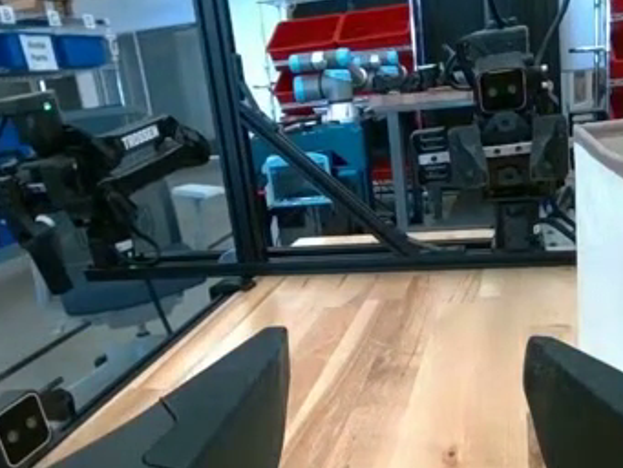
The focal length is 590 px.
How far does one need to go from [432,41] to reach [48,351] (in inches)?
137.72

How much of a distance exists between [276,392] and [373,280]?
2.156 ft

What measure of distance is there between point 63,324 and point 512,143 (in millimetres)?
3073

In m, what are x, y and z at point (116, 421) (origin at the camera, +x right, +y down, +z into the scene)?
(-0.163, 0.158, 0.505)

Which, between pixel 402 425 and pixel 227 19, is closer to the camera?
pixel 402 425

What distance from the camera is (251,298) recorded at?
0.744 m

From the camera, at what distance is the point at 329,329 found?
0.621 meters

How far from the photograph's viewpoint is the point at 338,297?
70.5 cm

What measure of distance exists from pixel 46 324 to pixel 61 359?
0.552 meters

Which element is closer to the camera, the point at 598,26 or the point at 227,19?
the point at 227,19

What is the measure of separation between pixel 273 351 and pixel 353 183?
2660 mm

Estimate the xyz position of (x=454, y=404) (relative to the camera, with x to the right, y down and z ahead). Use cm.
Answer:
(11.1, 13.3, 45.0)

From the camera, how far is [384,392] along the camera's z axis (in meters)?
0.483

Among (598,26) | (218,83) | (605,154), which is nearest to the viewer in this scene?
(605,154)

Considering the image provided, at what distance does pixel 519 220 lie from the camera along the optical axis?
0.700 meters

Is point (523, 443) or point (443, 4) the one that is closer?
point (523, 443)

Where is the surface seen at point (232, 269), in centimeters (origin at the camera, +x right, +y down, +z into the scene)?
(-10.9, 5.1, 84.5)

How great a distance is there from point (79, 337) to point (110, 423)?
2.702 m

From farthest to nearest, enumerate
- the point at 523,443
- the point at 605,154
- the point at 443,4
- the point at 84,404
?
the point at 443,4 → the point at 84,404 → the point at 523,443 → the point at 605,154

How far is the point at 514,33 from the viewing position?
1.900 feet

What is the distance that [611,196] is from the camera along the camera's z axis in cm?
27.6

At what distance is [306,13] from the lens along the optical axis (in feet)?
16.286

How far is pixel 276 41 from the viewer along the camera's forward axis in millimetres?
4707
